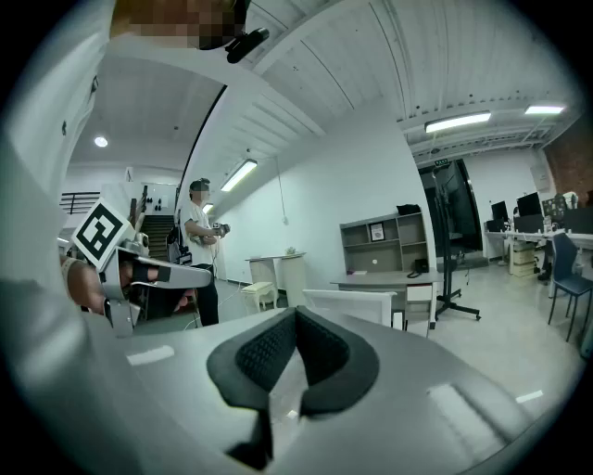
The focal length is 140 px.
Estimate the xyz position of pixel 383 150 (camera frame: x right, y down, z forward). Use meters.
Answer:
(0.988, -1.003, 1.309)

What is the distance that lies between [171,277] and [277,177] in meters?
2.581

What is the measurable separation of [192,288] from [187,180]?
3289mm

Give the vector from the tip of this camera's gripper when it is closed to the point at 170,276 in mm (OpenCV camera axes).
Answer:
(-147, -6, 26)

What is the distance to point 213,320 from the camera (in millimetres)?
1086

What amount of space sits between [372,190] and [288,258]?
4.192 feet

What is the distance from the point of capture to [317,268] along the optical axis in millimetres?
1986

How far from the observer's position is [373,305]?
0.548m

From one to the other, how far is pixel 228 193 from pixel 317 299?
13.030 feet

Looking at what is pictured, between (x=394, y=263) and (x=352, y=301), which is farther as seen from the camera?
(x=394, y=263)

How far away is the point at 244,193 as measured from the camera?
10.534 ft

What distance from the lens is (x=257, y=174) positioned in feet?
9.310

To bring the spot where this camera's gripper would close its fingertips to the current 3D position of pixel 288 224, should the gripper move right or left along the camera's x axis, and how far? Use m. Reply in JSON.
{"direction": "left", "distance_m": 0.133}

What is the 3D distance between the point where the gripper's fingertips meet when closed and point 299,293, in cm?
172.9

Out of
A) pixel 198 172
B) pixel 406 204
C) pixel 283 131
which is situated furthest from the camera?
pixel 198 172

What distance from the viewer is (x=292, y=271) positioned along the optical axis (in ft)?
5.627

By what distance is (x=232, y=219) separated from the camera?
3.689 m

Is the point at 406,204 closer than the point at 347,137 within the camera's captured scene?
Yes

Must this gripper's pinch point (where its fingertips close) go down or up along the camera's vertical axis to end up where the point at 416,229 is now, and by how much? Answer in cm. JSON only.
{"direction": "up", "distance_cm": 13.9}

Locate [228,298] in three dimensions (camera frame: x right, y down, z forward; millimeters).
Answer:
(-1396, 1225, 2564)

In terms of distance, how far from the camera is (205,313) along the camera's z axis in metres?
1.056

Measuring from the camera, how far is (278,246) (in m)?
2.494

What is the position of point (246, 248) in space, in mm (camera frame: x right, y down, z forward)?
(-1223, 242, 3243)

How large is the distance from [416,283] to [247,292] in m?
1.670

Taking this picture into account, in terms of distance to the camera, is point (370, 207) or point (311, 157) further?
point (311, 157)

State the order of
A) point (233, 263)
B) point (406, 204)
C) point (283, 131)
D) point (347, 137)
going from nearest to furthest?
point (406, 204)
point (347, 137)
point (283, 131)
point (233, 263)

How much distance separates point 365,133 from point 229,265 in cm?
443.6
